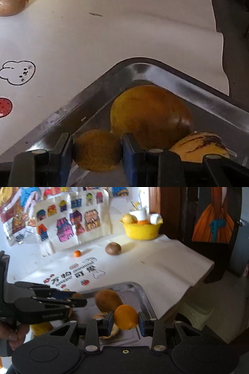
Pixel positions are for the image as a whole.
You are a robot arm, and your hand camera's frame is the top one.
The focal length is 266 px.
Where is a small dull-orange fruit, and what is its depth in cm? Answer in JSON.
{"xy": [97, 150], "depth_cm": 14.1}
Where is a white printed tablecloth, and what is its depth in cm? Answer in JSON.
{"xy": [94, 28], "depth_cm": 35.7}
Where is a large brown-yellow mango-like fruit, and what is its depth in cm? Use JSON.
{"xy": [152, 114], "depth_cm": 19.1}
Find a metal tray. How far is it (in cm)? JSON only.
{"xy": [230, 111], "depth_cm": 24.0}
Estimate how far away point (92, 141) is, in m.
0.143
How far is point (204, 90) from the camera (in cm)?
25.5
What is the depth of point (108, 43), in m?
0.333
